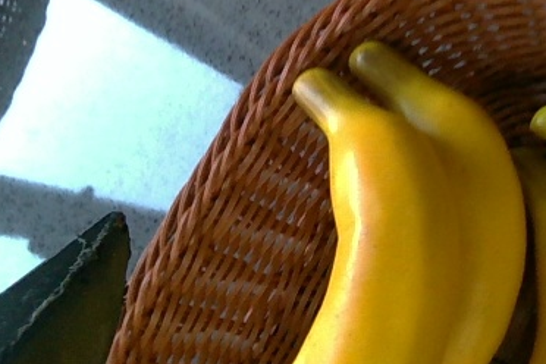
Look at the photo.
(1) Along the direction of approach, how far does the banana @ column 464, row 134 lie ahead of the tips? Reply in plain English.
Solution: The remaining forward travel before the fingers are even with the banana @ column 464, row 134 is 8.7 centimeters.
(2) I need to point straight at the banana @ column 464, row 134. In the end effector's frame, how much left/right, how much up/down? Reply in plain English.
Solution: Aligning the claw with the banana @ column 464, row 134 in gripper coordinates takes 3.9 centimeters right and 3.7 centimeters down.
